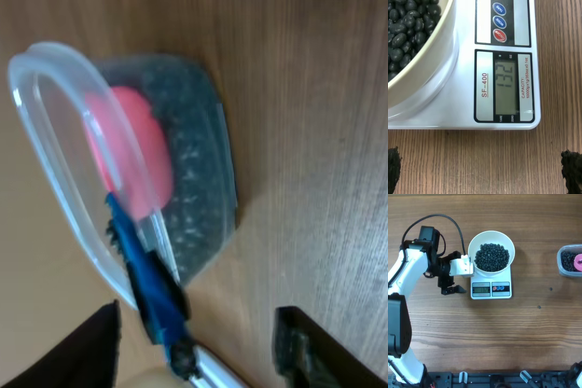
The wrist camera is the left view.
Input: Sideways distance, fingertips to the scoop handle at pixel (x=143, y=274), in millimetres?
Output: left: 18 mm
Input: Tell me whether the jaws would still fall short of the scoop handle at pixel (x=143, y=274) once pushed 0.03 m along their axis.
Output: no
